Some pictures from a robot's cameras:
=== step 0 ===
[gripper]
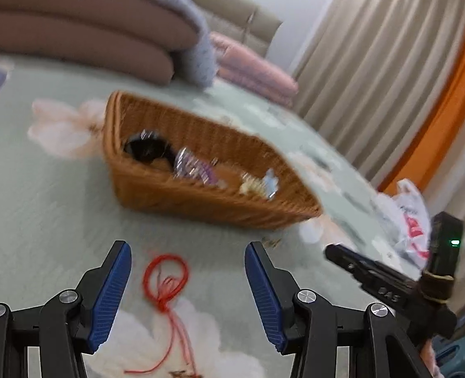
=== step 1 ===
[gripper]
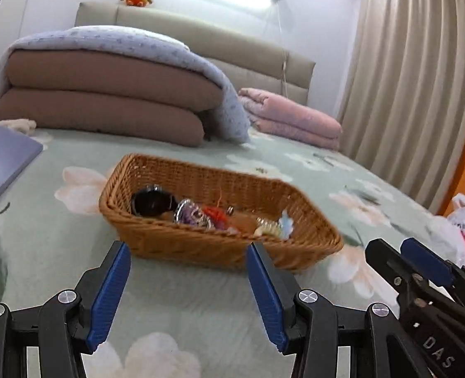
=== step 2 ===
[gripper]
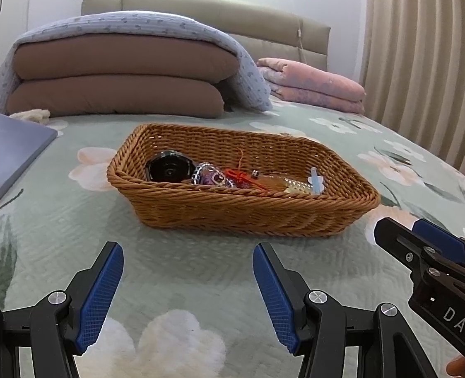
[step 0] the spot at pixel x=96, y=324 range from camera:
6.4 cm
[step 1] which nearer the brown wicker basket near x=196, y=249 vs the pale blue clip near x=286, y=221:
The brown wicker basket
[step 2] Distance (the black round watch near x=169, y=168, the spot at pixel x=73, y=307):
22.9 cm
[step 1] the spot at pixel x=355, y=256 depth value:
40.4 cm
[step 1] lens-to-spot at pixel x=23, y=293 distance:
15.6 cm
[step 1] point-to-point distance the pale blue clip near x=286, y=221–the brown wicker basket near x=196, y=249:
14.3 cm
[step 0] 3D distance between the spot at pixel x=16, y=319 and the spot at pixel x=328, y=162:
105.1 cm
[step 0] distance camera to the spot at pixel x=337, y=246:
26.6 cm
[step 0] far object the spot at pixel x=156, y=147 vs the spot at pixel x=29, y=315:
The spot at pixel x=156, y=147
